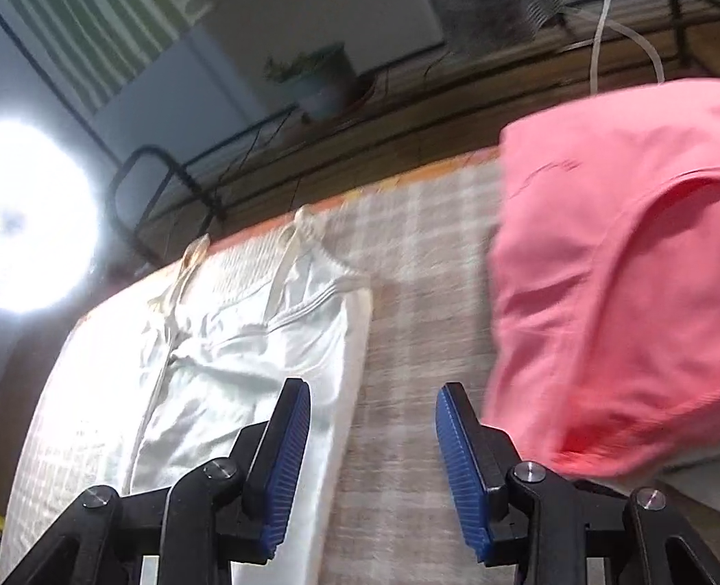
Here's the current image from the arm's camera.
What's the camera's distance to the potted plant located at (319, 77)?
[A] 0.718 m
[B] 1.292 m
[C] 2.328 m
[A] 0.718 m
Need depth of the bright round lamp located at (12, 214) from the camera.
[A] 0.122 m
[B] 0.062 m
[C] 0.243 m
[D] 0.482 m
[D] 0.482 m
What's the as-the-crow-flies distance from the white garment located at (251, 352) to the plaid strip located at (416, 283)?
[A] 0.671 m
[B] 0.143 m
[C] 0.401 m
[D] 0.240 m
[B] 0.143 m
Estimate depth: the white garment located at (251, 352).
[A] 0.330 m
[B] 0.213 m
[A] 0.330 m
